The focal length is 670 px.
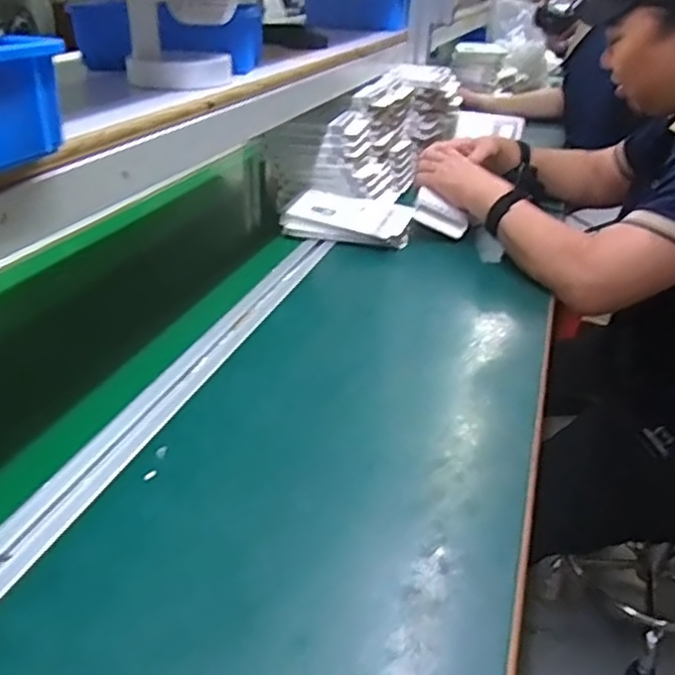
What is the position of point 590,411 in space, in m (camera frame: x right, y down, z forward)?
(0.479, 0.140, 1.270)

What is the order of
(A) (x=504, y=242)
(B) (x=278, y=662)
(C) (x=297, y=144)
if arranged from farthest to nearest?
(C) (x=297, y=144)
(A) (x=504, y=242)
(B) (x=278, y=662)

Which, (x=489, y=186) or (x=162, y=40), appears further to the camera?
(x=489, y=186)

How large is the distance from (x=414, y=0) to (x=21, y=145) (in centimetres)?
106.9

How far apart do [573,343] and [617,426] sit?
176mm

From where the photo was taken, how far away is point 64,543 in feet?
1.467

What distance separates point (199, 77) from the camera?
2.135ft

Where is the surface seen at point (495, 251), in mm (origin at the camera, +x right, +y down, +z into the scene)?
(233, -126, 985)

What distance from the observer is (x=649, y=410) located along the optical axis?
1207mm

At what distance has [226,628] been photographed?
1.278 ft

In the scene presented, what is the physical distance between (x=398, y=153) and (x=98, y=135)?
74.8 cm

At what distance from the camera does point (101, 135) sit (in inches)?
18.75

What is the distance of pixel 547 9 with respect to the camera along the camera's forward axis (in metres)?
0.885

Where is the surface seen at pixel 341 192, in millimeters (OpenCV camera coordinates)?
(7, -219, 1009)

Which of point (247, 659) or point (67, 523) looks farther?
point (67, 523)

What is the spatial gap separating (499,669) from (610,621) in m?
1.032

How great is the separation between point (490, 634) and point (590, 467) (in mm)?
985

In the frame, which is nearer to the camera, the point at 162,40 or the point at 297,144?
the point at 162,40

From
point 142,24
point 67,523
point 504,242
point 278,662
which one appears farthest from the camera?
point 504,242

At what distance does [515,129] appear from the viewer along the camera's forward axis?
134.1 centimetres

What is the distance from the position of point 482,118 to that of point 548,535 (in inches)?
32.98

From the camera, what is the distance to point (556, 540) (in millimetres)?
1317

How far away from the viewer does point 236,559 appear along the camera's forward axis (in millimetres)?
439
